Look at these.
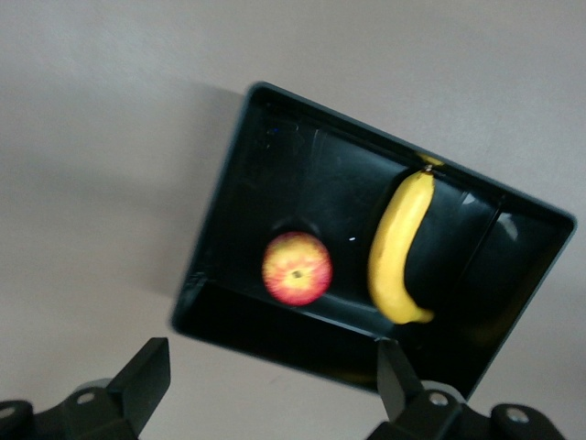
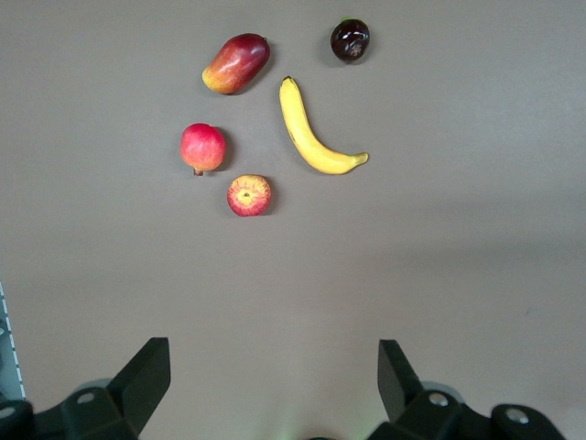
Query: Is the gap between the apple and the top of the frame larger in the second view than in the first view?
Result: no
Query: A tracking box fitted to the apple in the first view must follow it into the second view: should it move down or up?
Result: up
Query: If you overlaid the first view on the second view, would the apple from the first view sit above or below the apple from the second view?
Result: below
